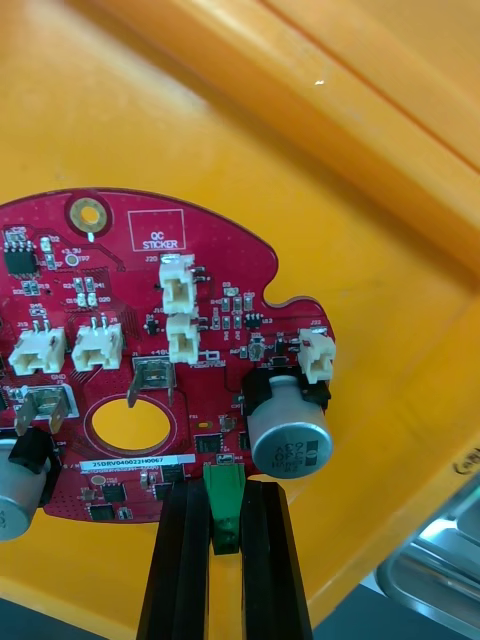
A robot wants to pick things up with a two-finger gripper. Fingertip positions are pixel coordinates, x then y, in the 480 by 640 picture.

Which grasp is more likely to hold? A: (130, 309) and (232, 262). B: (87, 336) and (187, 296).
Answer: A

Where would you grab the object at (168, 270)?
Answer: [[141, 240], [212, 328]]

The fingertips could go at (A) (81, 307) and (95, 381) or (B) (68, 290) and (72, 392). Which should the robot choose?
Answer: A

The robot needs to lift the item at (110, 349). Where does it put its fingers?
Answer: [[94, 309], [106, 378]]

